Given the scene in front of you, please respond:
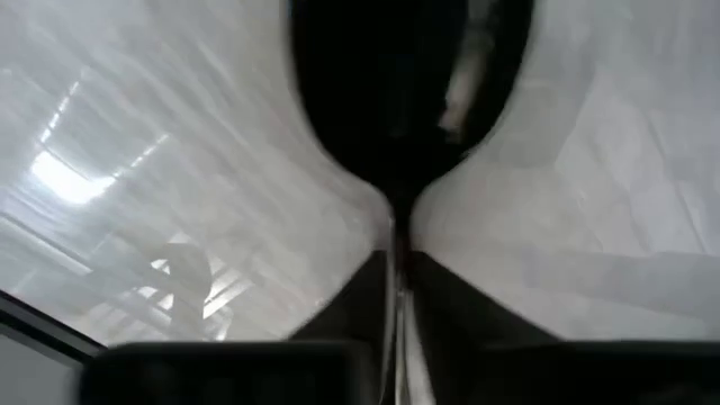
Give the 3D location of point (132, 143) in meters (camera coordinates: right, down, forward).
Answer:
(-0.058, -0.015, 0.092)

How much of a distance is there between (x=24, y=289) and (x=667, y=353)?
16.2 centimetres

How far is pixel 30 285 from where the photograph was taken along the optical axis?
0.12 metres

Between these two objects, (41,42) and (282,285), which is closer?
(41,42)

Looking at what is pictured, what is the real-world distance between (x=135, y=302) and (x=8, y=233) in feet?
0.13

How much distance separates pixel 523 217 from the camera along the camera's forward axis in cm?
9.9

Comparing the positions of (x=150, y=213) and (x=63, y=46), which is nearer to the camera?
(x=63, y=46)

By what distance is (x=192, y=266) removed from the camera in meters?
0.11

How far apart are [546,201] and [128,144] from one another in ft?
0.36

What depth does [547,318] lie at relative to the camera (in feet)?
0.45

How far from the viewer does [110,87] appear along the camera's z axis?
8.4 cm

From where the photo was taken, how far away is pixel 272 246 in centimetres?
11.0

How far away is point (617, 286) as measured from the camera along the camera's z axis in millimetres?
128

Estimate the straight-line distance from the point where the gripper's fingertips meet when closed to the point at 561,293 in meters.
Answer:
0.06

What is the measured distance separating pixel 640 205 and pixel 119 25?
13.9 centimetres

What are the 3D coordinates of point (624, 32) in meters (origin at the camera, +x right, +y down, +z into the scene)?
(0.057, -0.038, 0.080)

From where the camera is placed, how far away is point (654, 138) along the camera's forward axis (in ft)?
0.30

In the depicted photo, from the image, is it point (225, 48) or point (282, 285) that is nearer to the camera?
point (225, 48)

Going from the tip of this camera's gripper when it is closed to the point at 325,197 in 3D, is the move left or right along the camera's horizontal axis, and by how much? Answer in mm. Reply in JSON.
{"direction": "left", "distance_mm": 21}

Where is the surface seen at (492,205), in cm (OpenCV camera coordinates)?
(3.3, 0.0, 9.6)

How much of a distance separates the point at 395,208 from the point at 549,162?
4.0 cm

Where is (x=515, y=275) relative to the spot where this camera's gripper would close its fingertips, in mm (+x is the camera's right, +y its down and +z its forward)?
(41, 5, 16)

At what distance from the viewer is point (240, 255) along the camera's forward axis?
111 mm

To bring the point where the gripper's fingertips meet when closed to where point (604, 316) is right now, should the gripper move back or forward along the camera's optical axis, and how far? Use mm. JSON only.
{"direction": "forward", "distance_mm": 28}

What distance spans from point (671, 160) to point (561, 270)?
4.7cm
